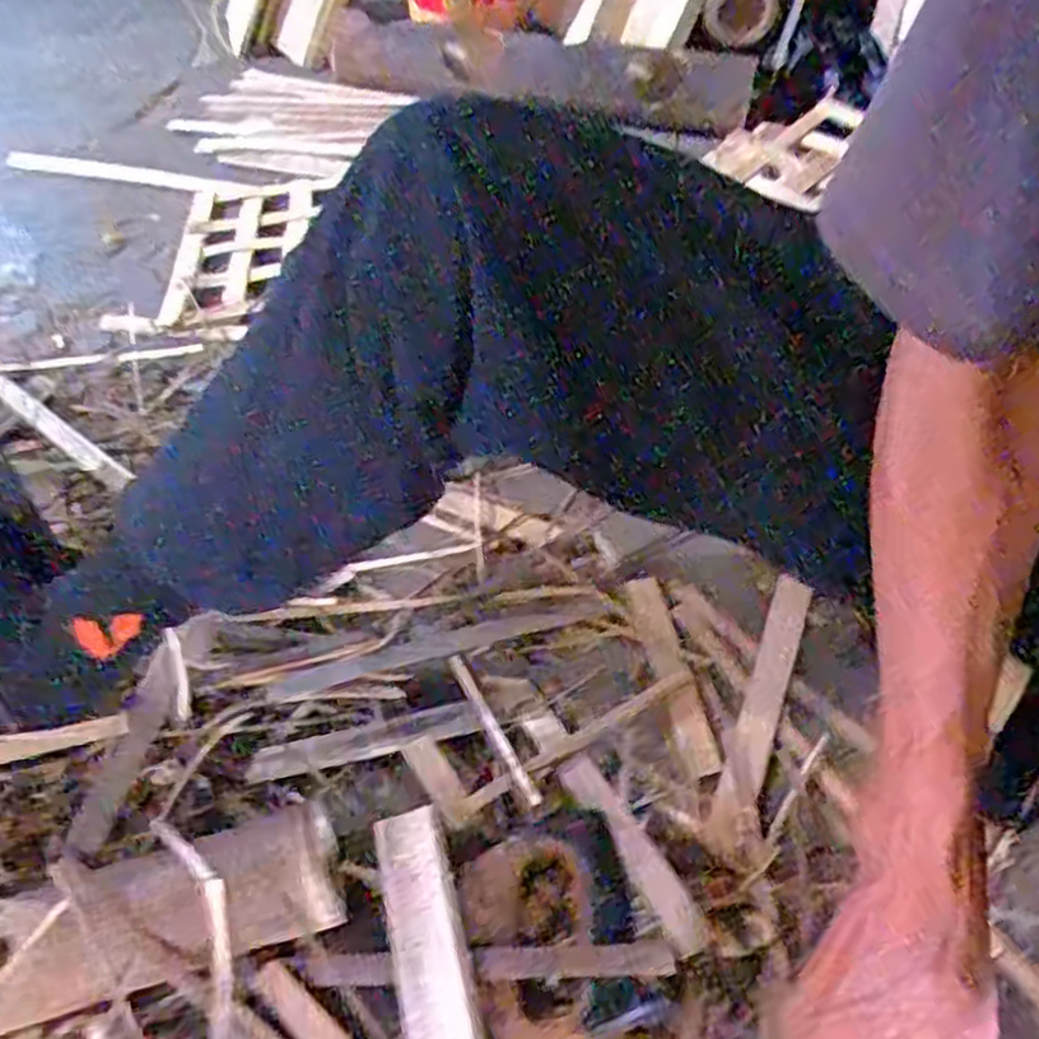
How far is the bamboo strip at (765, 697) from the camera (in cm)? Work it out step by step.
Edges: (792, 578), (725, 851)
Real size ≈ 18.7 cm
Apparent size = √((792 - 725)² + (851 - 578)²) = 281 px
Focal length ≈ 890 px
Depth = focal length × real size / apparent size = 890 × 18.7 / 281 = 59.2 cm
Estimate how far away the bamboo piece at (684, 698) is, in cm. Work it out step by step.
Edges: (638, 579), (707, 777)
Real size ≈ 14.3 cm
Apparent size = √((707 - 638)² + (777 - 579)²) = 210 px
Depth = focal length × real size / apparent size = 890 × 14.3 / 210 = 60.6 cm
